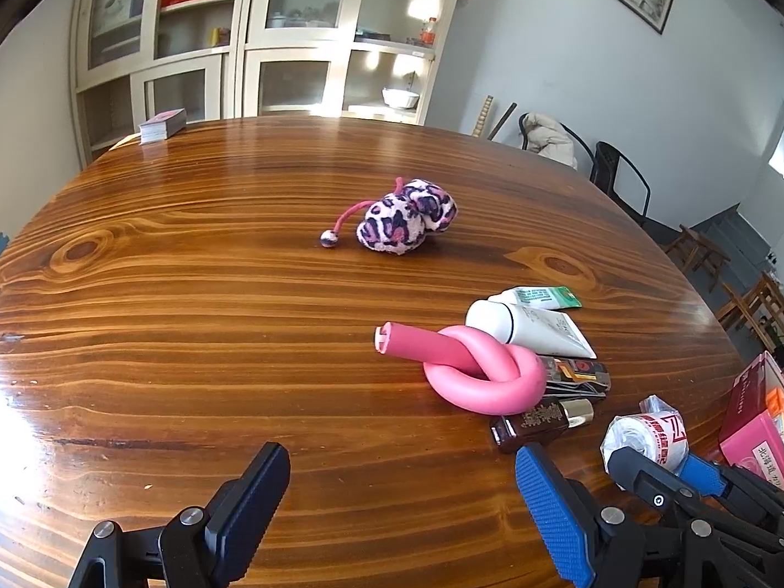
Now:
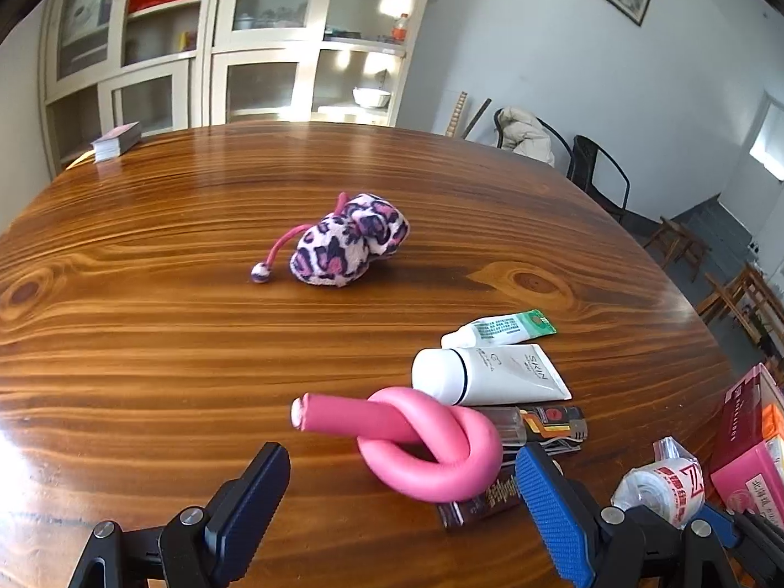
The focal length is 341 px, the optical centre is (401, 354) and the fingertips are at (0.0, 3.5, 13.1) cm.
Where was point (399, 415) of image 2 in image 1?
[461, 345]
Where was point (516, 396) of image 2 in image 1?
[551, 348]
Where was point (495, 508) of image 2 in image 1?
[542, 426]
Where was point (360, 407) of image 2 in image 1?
[430, 337]
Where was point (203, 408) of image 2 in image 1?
[282, 342]
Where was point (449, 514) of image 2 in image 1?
[502, 430]
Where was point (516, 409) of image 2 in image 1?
[551, 358]
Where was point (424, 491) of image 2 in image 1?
[481, 403]
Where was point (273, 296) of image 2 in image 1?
[339, 258]
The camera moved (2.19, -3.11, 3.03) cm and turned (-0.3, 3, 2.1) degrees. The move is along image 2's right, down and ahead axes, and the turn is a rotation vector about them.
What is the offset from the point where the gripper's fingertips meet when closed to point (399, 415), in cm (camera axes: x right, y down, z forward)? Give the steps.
Match in image 1: (461, 345)
Lens distortion: small
Without the rotation = (461, 345) rotated by (0.3, -3, -2.1) degrees = (442, 341)
Disparity in y = 341 − 415 = -74 px
Pixels from centre = 341 − 354 = -13 px
Depth = (focal length × move down − pixels from centre × move ahead) ÷ disparity = (341 × (-3.11) − (-13) × 3.03) ÷ (-74) = (-1060.51 − (-39.39)) ÷ (-74) = -1021.12 ÷ (-74) = 13.8 cm
Right of the camera = (x − centre x) × depth ÷ focal length = (399 − 401) × 13.8 ÷ 341 = -0.1 cm
Down from the camera = (y − centre y) × depth ÷ focal length = (415 − 354) × 13.8 ÷ 341 = 2.5 cm
Offset = (right, down, depth) − fingertips = (-0.1, 2.5, 13.8) − (0.0, 3.5, 13.1) = (-0.1, -1.0, 0.7) cm
Between the fingers? maybe
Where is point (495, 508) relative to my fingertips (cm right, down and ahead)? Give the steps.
Match in image 1: (542, 426)
Lens distortion: too large to triangulate
Depth ≈ 12.5 cm
Right of the camera ≈ 3.8 cm
Down from the camera ≈ 6.3 cm
Offset = (right, down, depth) − fingertips = (3.8, 6.3, 12.5) − (0.0, 3.5, 13.1) = (3.8, 2.8, -0.6) cm
Between the fingers? no
